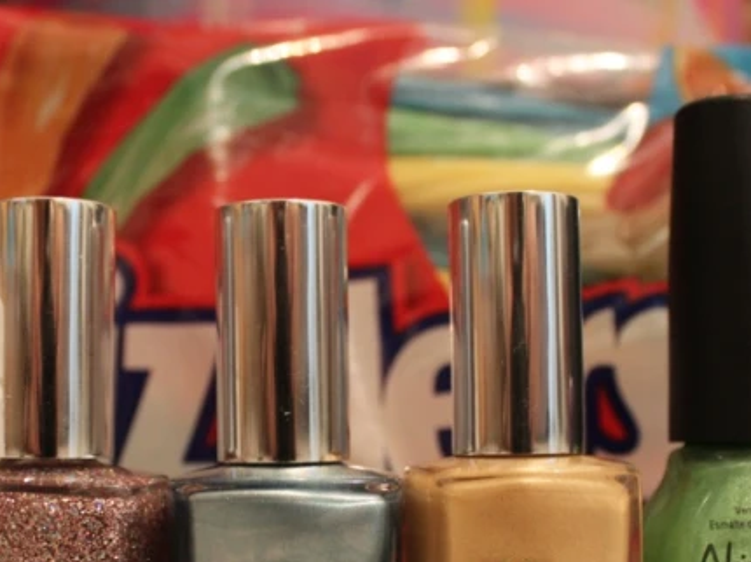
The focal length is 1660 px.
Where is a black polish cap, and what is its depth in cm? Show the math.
Position in the image: (737, 281)
Edge pixels: (727, 96), (744, 442)
Apparent span = √((744 − 727)² + (442 − 96)²) = 346 px
Actual span ≈ 4.9 cm
Depth = focal length × actual span ÷ apparent span = 1660 × 4.9 ÷ 346 = 23.5 cm
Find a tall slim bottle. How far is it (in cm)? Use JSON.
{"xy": [750, 463], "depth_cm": 23.4}
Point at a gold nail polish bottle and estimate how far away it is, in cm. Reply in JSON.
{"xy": [523, 517], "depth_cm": 22.3}
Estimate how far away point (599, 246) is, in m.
0.300
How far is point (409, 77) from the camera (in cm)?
30.9
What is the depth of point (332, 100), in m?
0.306
